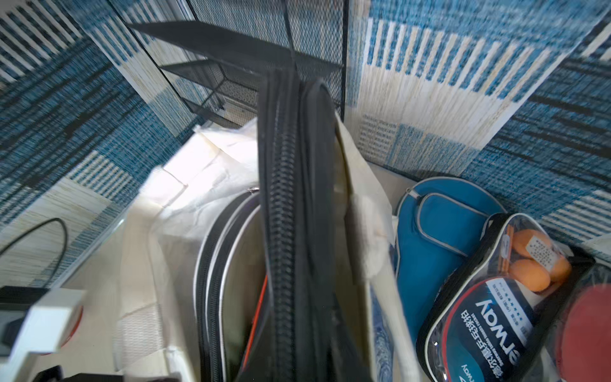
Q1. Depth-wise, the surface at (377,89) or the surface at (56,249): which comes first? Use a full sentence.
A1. Out of the surface at (377,89) and the surface at (56,249), closest to the camera is the surface at (377,89).

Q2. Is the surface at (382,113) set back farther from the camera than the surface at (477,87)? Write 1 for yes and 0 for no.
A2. 1

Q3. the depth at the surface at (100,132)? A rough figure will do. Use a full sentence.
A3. From the lens, the surface at (100,132) is about 449 mm away.

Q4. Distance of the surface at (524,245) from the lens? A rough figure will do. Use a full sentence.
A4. In camera coordinates, the surface at (524,245) has a depth of 298 mm.

